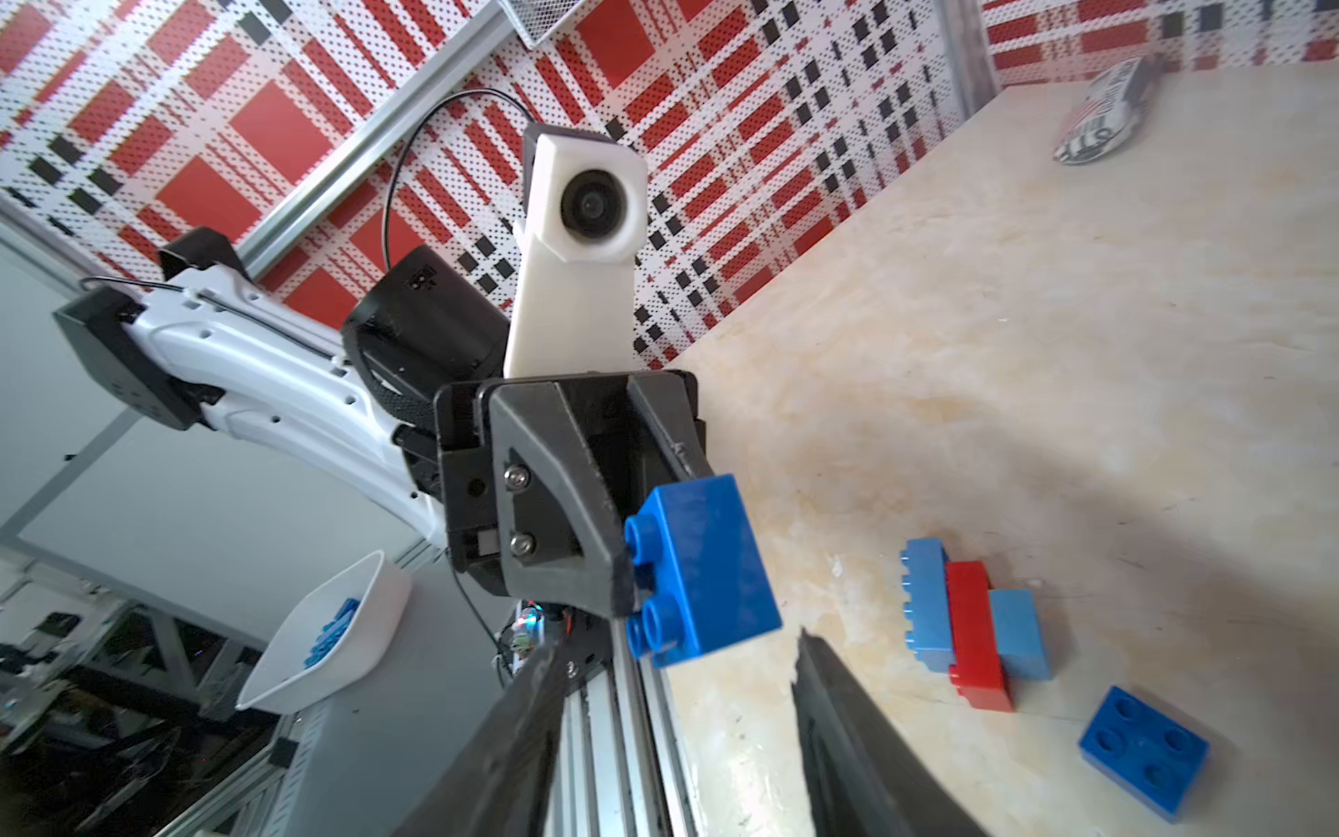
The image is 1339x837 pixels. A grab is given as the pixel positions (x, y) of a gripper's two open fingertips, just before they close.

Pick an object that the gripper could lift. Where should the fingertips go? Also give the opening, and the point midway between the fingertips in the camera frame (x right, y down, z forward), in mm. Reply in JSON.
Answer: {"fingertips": [[896, 624], [1066, 627]], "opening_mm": 84, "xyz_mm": [173, 114, 269]}

